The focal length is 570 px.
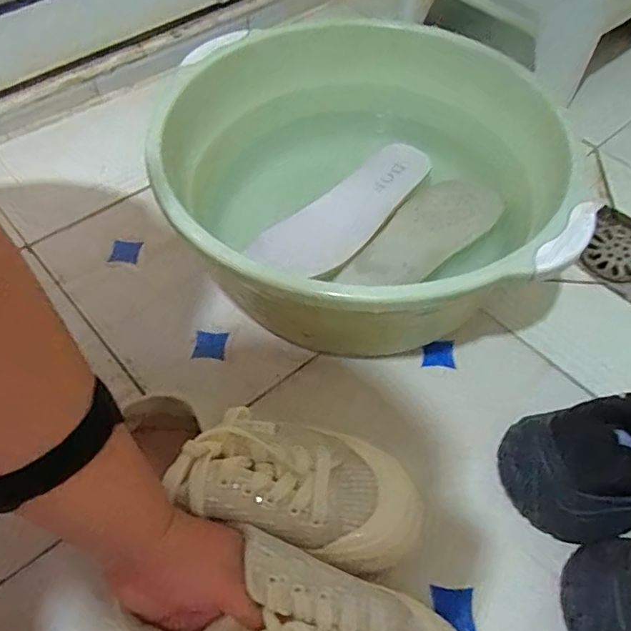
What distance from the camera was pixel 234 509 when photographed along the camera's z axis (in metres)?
0.376

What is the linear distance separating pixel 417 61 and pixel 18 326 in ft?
1.649

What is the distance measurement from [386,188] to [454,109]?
0.407ft

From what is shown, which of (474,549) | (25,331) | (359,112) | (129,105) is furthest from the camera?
(129,105)

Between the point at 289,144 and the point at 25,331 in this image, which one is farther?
the point at 289,144

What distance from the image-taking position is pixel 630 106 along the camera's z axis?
0.893m

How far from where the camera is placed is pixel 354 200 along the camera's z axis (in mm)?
560

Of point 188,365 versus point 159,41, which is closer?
point 188,365

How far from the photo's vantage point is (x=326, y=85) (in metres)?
0.662

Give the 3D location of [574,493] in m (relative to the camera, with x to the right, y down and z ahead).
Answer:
(0.185, 0.127, 0.397)

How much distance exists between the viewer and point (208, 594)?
1.130 feet

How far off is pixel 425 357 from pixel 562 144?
0.748 ft

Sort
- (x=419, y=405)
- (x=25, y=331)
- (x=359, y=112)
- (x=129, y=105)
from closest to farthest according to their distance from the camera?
1. (x=25, y=331)
2. (x=419, y=405)
3. (x=359, y=112)
4. (x=129, y=105)

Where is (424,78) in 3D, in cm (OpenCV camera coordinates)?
(11.8, -25.3, 60.6)

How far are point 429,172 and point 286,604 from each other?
425 millimetres

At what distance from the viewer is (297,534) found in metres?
0.382

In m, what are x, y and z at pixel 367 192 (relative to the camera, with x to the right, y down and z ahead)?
(0.053, -0.122, 0.564)

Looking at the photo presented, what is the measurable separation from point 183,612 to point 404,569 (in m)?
0.156

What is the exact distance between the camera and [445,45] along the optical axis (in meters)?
0.583

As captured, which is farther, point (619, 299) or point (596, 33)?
point (596, 33)

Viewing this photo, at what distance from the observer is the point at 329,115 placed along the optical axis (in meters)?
0.657

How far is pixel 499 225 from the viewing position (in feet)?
1.713

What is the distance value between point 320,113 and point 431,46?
0.142m
